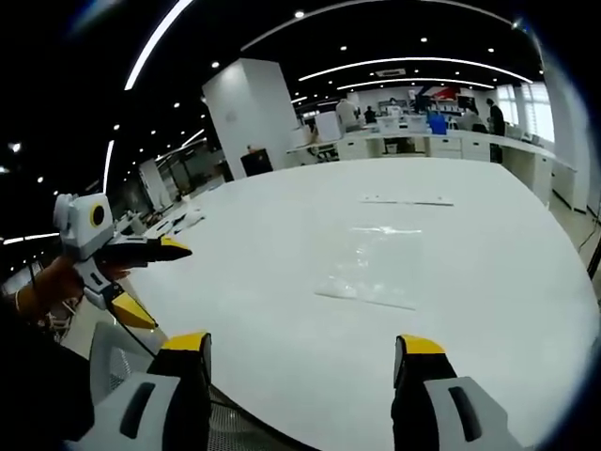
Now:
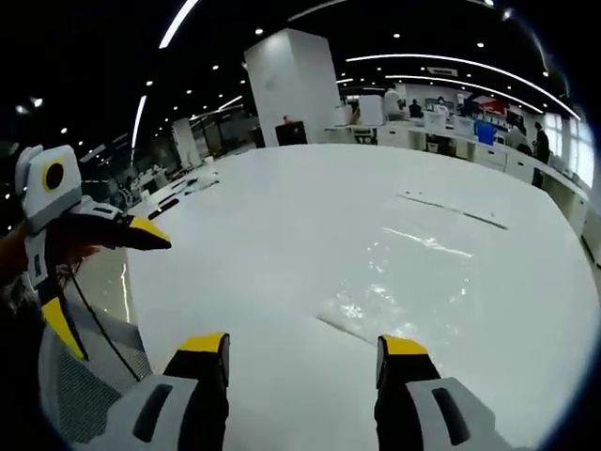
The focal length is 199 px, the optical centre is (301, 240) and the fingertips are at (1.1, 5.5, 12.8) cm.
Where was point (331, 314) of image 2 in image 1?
[329, 291]
